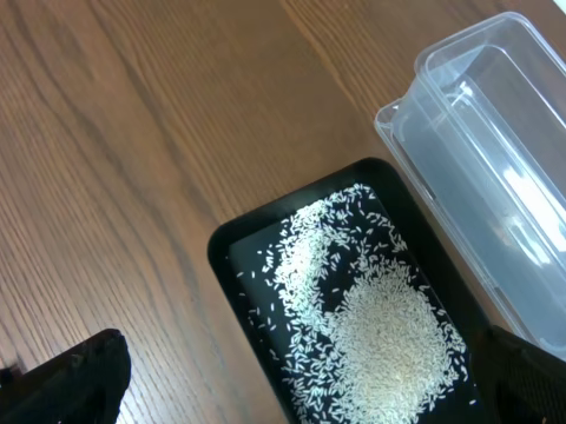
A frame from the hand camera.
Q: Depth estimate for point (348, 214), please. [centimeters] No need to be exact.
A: Approximately 37 cm.
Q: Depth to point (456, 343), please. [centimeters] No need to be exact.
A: About 35 cm.
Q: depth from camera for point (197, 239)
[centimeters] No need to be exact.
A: Maybe 35 cm.
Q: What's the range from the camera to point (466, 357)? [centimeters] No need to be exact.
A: It's about 35 cm away.
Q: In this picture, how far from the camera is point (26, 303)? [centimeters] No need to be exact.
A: It's 32 cm away.
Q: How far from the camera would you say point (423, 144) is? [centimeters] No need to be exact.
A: About 37 cm.
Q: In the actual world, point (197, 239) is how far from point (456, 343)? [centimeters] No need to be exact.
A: Around 26 cm.
